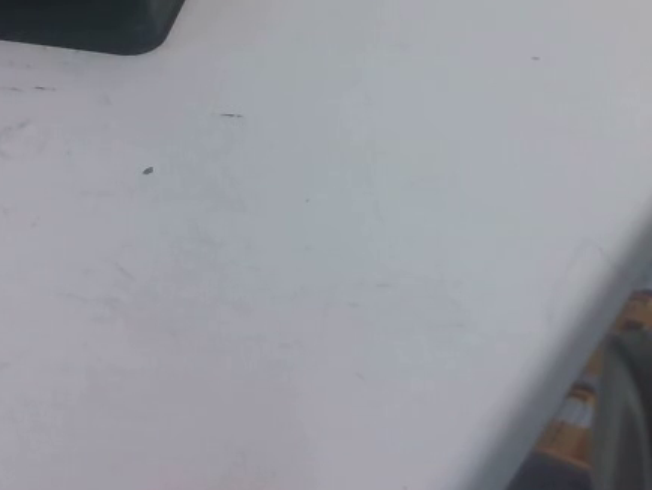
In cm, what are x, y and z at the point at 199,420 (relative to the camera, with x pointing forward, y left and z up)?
(26.5, 3.7, -5.1)

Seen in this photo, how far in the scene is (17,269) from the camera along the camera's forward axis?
1.004ft

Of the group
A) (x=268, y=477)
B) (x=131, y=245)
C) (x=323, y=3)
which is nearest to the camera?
(x=268, y=477)

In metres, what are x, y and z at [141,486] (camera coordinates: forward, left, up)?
(0.248, 0.050, -0.065)

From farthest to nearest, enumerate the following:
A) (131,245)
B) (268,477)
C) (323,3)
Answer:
1. (323,3)
2. (131,245)
3. (268,477)

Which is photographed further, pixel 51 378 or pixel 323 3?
pixel 323 3

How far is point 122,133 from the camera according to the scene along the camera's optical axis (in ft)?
1.200

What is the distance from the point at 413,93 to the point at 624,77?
9.9 centimetres

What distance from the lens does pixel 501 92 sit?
40.0 centimetres

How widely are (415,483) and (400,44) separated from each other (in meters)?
0.237

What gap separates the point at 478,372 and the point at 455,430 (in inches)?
0.94

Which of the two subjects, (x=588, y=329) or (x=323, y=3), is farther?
(x=323, y=3)

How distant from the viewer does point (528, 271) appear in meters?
0.317

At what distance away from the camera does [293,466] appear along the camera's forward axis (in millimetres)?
255

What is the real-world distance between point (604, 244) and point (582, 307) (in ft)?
0.115

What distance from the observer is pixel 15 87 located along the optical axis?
0.385 metres

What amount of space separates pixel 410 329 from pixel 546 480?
3.00 inches

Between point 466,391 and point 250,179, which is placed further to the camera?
point 250,179

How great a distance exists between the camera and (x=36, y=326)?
0.288 m

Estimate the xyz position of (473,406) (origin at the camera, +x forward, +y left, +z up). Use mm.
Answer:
(273, -44, -48)

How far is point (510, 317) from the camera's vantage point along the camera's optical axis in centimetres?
30.0

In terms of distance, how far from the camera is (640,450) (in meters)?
0.097

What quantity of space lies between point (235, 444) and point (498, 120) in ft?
0.633
